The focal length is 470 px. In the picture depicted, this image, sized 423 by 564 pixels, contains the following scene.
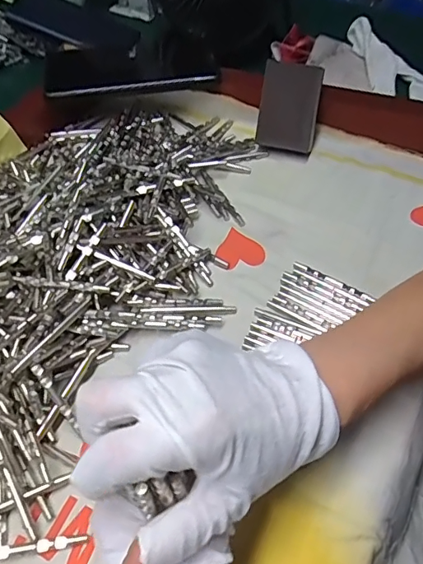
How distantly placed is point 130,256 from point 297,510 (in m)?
0.214

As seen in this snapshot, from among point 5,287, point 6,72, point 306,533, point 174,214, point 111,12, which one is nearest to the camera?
point 306,533

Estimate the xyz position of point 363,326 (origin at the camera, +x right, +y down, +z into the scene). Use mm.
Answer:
(85, 25, 259)

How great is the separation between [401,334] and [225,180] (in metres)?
0.236

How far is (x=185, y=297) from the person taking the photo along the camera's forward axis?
35.2cm

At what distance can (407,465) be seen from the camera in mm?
274

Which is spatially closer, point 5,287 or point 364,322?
point 364,322

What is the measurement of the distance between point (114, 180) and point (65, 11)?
278mm

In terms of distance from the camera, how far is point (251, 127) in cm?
47.0

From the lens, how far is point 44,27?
0.538m

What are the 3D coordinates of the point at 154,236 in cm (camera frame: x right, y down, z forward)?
(-4.5, -3.5, 38.1)

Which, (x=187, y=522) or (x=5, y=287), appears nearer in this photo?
(x=187, y=522)

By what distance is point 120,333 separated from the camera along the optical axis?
0.333 metres

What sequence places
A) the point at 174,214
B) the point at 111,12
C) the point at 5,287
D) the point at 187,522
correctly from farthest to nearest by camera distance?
1. the point at 111,12
2. the point at 174,214
3. the point at 5,287
4. the point at 187,522

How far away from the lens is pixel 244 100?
0.465 m

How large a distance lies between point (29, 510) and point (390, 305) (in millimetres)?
241

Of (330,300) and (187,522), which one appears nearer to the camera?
(187,522)

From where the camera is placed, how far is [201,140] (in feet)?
1.492

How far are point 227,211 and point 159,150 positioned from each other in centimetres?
8.6

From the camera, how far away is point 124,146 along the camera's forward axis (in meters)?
0.434

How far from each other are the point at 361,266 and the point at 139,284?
6.71 inches

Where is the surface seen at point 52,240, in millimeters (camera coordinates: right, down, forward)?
(-110, -28, 341)

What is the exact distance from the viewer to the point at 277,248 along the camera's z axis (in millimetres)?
382
